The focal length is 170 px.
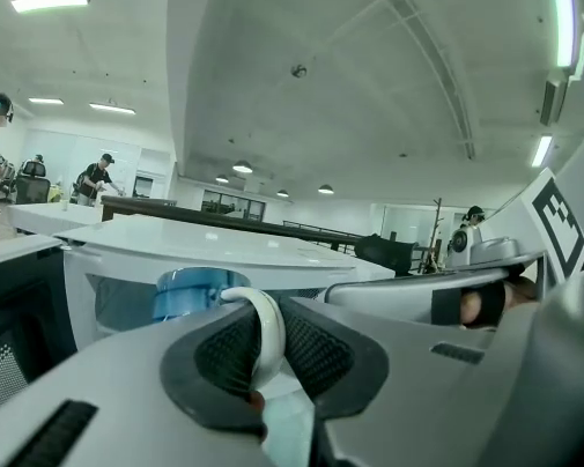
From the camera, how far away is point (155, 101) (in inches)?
98.98

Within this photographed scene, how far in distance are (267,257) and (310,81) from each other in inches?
131.18

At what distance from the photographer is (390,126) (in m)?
3.163

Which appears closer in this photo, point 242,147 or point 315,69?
point 315,69

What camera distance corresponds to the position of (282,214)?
700.5 centimetres

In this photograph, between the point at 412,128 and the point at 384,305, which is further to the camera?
the point at 412,128

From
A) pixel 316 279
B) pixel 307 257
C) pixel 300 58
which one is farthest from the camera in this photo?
pixel 300 58

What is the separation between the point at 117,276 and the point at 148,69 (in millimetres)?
4133

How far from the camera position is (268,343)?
3.90 inches

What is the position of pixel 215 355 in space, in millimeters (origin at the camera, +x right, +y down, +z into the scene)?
(-33, 58, 68)

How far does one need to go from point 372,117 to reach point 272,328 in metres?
4.114

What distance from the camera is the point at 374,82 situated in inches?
85.06

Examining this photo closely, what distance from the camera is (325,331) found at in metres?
0.077

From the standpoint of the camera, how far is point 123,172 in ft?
9.580

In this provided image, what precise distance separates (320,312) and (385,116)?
412.3cm

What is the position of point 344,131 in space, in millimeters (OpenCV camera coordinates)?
(1260, -2303, 3587)

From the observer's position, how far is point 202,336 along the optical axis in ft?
0.206

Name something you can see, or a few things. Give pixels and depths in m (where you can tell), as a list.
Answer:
- microwave (204, 243)
- handle (266, 328): 0.100 m
- cup (184, 297)
